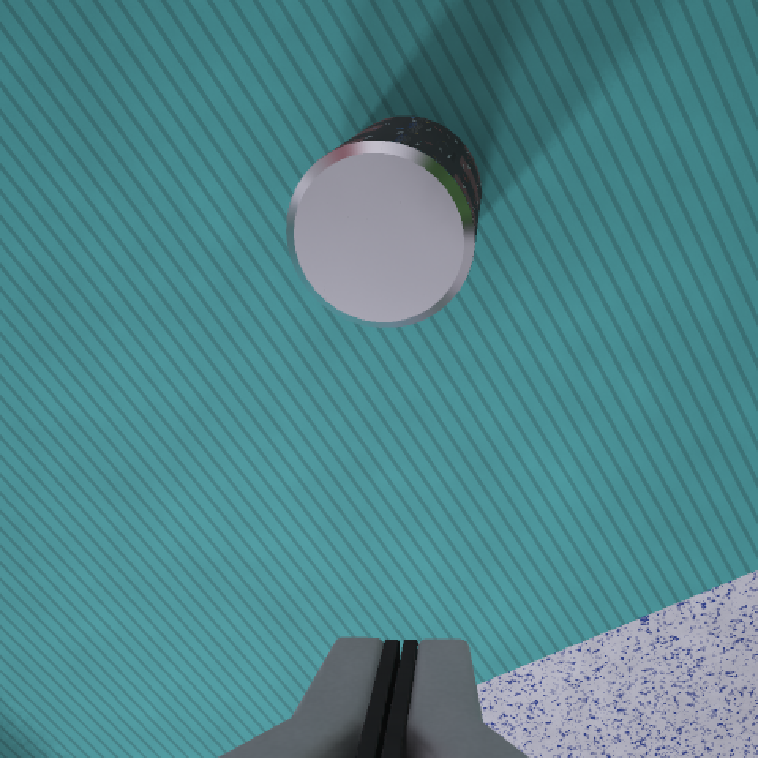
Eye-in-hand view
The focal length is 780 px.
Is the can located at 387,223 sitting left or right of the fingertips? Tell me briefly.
Left, as far as I can tell.
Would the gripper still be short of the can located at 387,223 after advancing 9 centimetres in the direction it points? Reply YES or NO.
YES
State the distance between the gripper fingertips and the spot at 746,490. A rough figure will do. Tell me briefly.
About 38 centimetres from the spot at 746,490.
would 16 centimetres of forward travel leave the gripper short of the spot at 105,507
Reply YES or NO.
YES
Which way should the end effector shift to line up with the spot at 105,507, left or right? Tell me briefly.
For the spot at 105,507, it's left.
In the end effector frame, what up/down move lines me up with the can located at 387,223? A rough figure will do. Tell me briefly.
Target offset 9 centimetres up.
